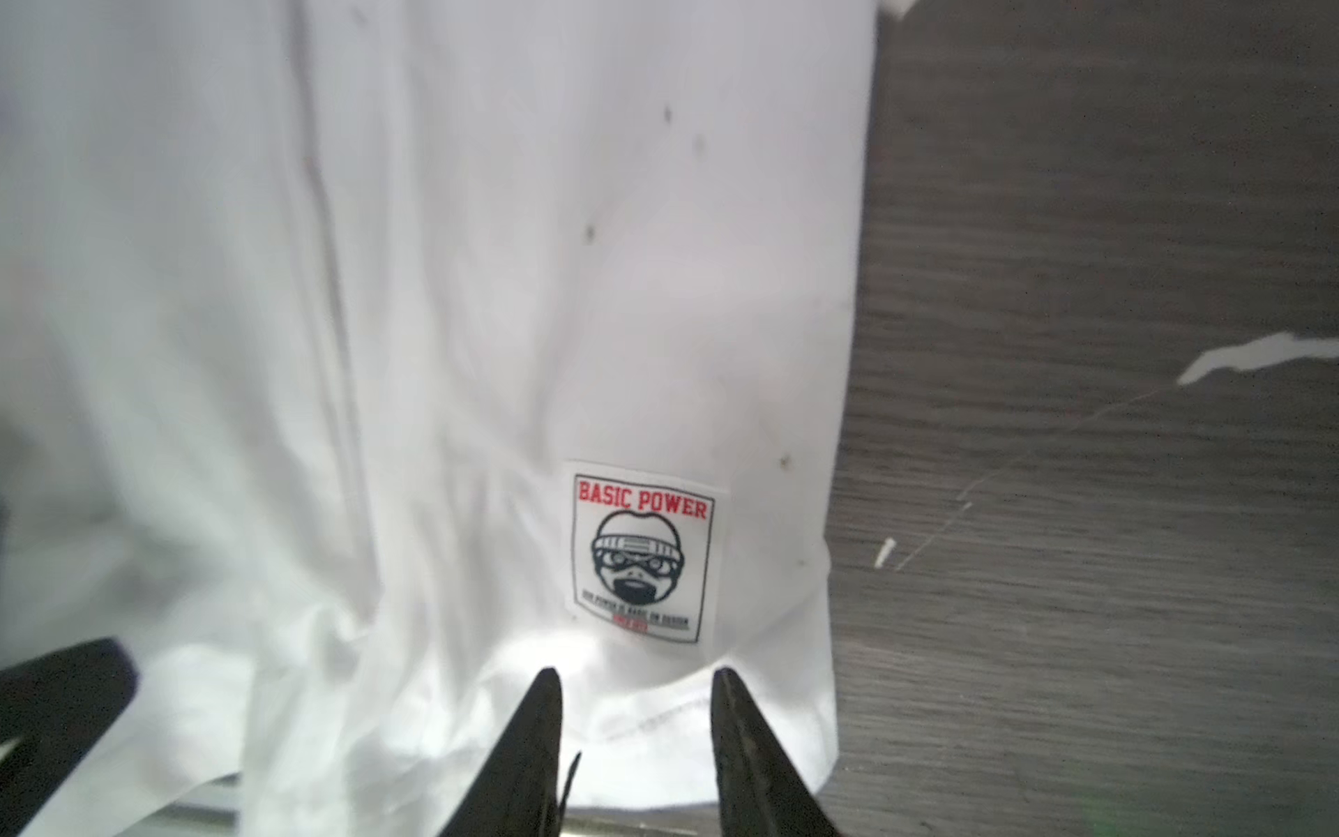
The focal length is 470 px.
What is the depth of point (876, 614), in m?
0.12
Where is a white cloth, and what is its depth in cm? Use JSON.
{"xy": [406, 254], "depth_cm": 9.1}
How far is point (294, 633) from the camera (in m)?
0.12
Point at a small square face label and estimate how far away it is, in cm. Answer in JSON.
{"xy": [648, 527], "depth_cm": 11.1}
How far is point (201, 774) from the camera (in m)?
0.12
